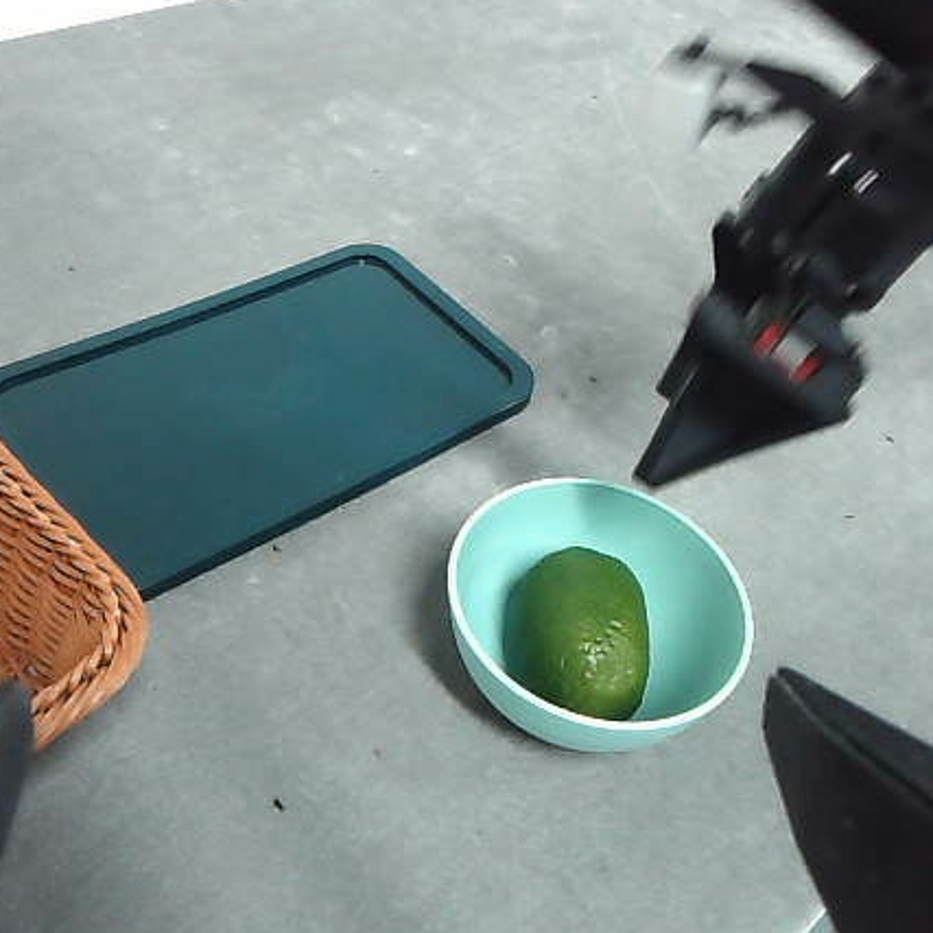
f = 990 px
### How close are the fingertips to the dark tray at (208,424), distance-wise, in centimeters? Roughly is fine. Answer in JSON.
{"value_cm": 39}

